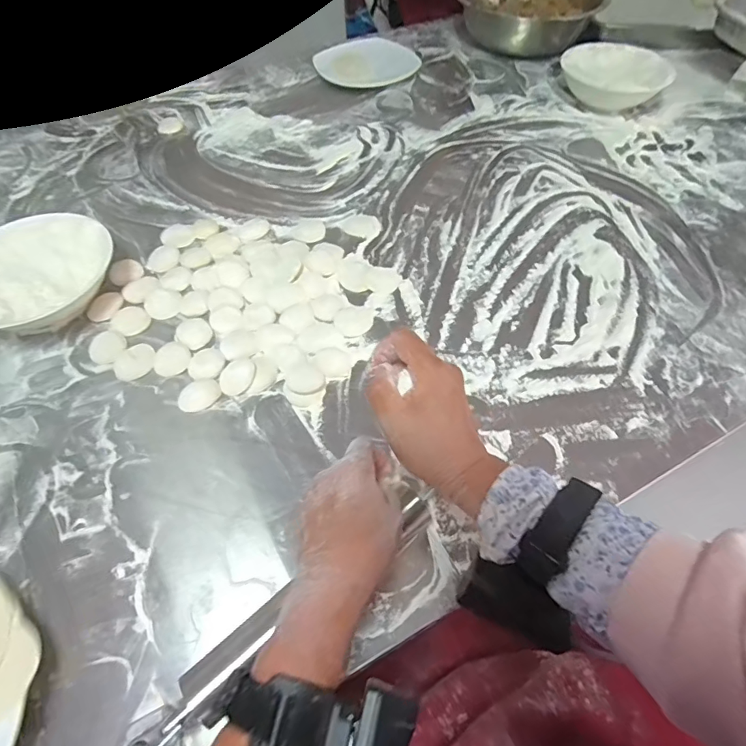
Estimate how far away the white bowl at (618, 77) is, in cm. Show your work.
Opposite edges: (562, 74), (676, 74)
Real size ≈ 19.5 cm
Size in the image = 676 - 562 = 114 px
Focal length ≈ 480 px
Depth = focal length * real size / size in the image = 480 * 19.5 / 114 = 82.1 cm
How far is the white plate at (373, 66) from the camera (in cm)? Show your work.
Opposite edges: (316, 72), (418, 56)
Real size ≈ 20.0 cm
Size in the image = sqrt((418 - 316)^2 + (72 - 56)^2) = 103 px
Depth = focal length * real size / size in the image = 480 * 20.0 / 103 = 93.2 cm
